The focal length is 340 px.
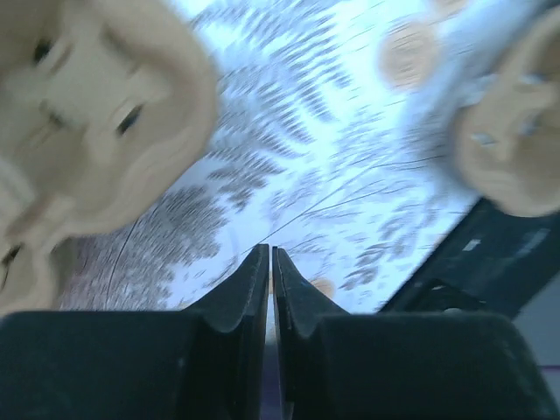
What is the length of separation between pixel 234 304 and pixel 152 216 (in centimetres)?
15.2

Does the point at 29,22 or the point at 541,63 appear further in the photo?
the point at 541,63

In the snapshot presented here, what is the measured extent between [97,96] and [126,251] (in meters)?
0.099

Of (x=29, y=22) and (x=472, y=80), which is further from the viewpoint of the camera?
(x=472, y=80)

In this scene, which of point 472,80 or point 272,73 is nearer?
point 272,73

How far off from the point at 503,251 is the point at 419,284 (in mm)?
76

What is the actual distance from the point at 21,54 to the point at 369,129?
0.194 metres

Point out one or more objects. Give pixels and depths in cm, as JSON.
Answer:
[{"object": "cardboard carrier", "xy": [96, 115], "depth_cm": 18.7}]

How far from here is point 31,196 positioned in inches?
5.55

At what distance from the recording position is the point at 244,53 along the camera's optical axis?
186 mm

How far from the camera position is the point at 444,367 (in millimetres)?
31

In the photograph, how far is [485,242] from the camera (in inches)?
10.97

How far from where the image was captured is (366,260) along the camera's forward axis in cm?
26.3

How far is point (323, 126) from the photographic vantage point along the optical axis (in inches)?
8.30

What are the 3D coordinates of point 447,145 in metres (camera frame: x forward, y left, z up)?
(0.230, -0.118, 0.046)

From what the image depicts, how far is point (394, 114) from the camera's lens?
21.5 cm

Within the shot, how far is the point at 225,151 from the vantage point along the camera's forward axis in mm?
208

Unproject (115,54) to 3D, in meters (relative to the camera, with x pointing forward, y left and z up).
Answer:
(0.175, 0.082, 0.082)
